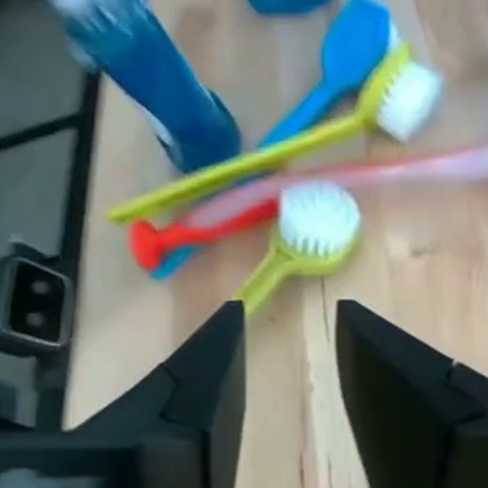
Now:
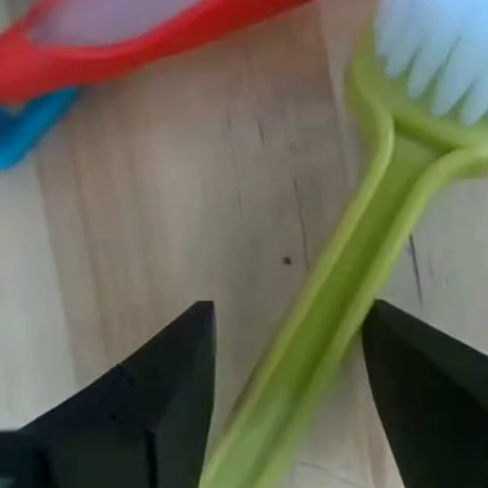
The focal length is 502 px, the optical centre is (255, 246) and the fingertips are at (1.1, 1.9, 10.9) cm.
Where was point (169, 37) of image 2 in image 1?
[225, 226]
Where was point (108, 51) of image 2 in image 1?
[207, 231]
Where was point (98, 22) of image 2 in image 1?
[203, 221]
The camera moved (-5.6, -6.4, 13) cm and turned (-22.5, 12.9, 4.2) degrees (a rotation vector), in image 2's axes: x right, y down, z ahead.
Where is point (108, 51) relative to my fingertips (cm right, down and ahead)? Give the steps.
Same point in image 1: (207, 231)
Lens distortion: too large to triangulate
Depth ≈ 9.3 cm
Right of the camera = (x - centre x) × depth / focal length = (108 - 255) × 9.3 / 502 = -2.7 cm
Down from the camera = (y - centre y) × depth / focal length = (51 - 246) × 9.3 / 502 = -3.6 cm
From the fingertips = (right, down, depth) - fingertips = (-2.7, -3.6, 9.3) - (1.1, 1.9, 10.9) = (-3.8, -5.5, -1.6) cm
Would the fingertips close on that exact spot? no
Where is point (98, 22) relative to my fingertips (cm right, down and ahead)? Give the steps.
Same point in image 1: (203, 221)
Lens distortion: small, but the shift is too small to rely on once the turn is undone
Depth ≈ 9.2 cm
Right of the camera = (x - centre x) × depth / focal length = (98 - 255) × 9.2 / 502 = -2.9 cm
Down from the camera = (y - centre y) × depth / focal length = (22 - 246) × 9.2 / 502 = -4.1 cm
From the fingertips = (right, down, depth) - fingertips = (-2.9, -4.1, 9.2) - (1.1, 1.9, 10.9) = (-4.0, -6.0, -1.7) cm
Would the fingertips close on that exact spot? no
